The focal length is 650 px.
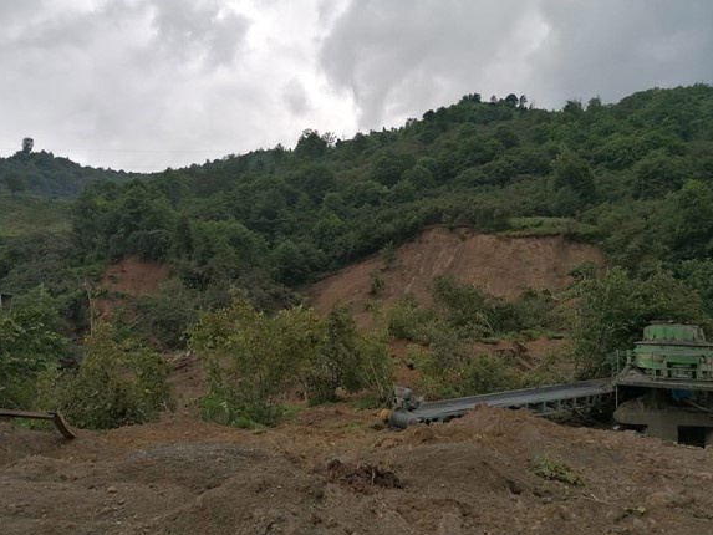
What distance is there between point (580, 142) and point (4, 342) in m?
51.5

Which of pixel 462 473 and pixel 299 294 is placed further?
pixel 299 294

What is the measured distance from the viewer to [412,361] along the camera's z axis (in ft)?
60.1

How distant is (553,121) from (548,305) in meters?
39.5

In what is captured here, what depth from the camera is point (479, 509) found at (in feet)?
21.2

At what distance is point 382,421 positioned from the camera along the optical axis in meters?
12.2

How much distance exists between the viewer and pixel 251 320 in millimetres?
12281

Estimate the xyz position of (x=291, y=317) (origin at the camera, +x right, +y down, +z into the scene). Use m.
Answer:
(-1.24, 0.97, 12.48)

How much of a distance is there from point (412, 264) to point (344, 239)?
5.91 m

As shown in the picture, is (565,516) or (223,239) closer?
(565,516)

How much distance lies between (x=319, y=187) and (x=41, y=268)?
24.7m

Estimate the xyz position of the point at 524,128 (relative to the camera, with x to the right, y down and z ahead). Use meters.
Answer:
(17.10, -14.13, 66.61)

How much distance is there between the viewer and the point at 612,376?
15.5m

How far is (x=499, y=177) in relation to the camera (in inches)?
2032

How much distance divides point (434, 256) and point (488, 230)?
373cm

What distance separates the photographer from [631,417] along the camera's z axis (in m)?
13.8

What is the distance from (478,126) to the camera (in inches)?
2751

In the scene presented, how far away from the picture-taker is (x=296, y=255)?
4424 cm

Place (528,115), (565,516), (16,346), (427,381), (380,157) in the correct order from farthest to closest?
1. (528,115)
2. (380,157)
3. (427,381)
4. (16,346)
5. (565,516)

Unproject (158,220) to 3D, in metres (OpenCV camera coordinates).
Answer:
(-13.75, -3.24, 45.18)

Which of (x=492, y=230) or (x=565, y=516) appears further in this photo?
(x=492, y=230)

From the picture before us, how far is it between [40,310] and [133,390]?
277 centimetres

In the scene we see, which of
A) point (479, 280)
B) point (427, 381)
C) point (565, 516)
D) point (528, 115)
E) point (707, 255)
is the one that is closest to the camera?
point (565, 516)
